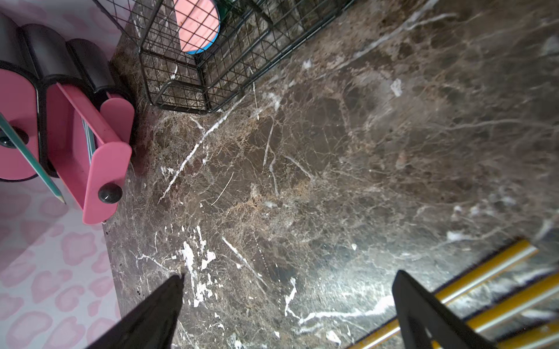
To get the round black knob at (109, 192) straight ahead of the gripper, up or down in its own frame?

down

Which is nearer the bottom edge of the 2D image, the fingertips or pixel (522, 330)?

pixel (522, 330)

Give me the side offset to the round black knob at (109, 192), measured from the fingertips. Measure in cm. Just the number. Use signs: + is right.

-27.1

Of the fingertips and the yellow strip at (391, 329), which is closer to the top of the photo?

the fingertips

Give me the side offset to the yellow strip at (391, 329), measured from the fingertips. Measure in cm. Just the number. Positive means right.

8.5

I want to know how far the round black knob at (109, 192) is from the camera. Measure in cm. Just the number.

31.0

